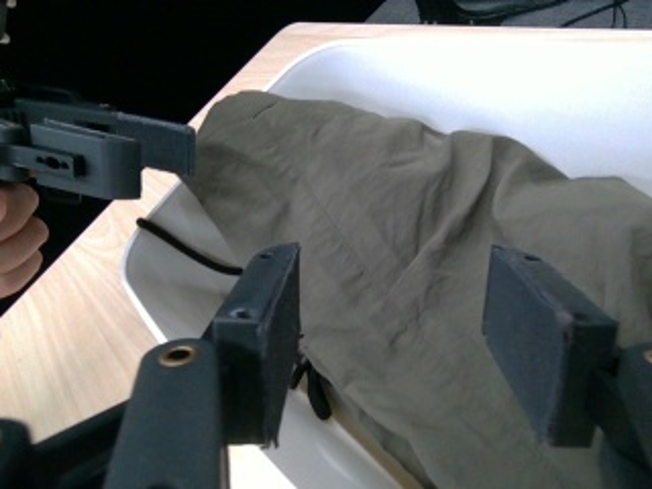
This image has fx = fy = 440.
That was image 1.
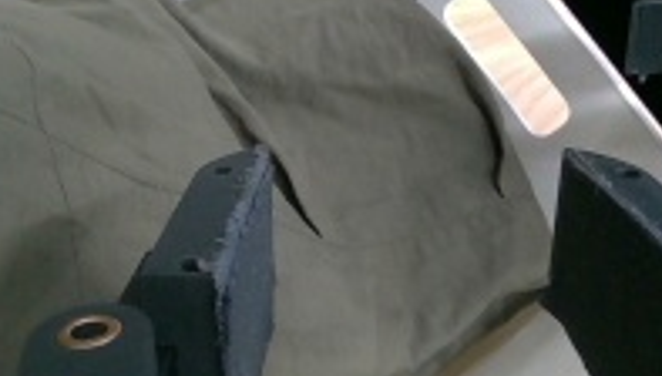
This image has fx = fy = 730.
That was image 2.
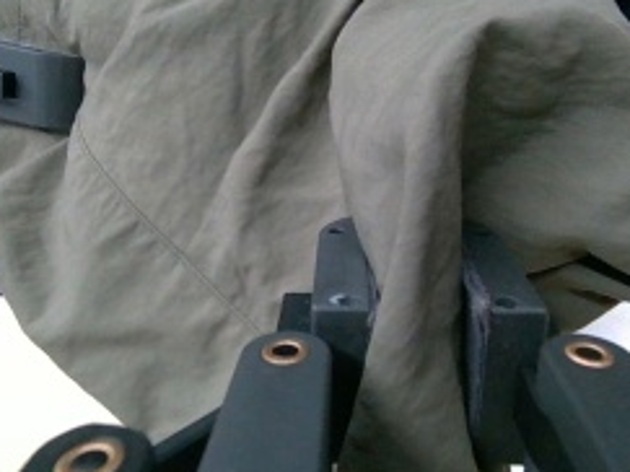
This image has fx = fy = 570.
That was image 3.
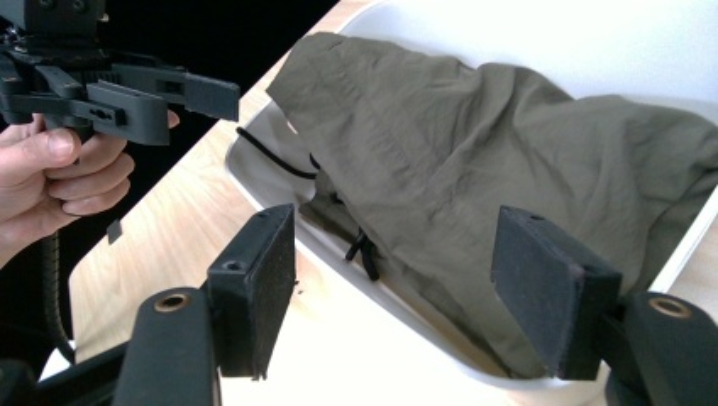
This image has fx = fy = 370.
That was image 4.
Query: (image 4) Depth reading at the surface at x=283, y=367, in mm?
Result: around 265 millimeters
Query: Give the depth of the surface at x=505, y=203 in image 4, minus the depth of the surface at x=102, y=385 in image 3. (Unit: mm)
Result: 62 millimeters
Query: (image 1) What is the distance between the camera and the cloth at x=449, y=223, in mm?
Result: around 219 millimeters
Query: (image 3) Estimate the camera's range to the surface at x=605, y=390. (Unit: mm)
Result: around 61 millimeters
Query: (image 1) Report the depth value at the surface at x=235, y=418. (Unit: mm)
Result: around 75 millimeters
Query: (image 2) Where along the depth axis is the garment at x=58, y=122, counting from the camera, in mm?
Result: around 137 millimeters
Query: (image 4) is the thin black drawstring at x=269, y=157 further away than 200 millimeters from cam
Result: yes
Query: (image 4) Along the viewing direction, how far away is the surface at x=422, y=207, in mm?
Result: around 225 millimeters
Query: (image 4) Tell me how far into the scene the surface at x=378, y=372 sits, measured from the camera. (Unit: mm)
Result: around 231 millimeters
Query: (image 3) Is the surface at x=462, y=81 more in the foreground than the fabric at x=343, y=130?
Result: yes
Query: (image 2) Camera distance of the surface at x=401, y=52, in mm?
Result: around 267 millimeters
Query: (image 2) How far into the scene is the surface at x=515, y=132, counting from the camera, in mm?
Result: around 303 millimeters
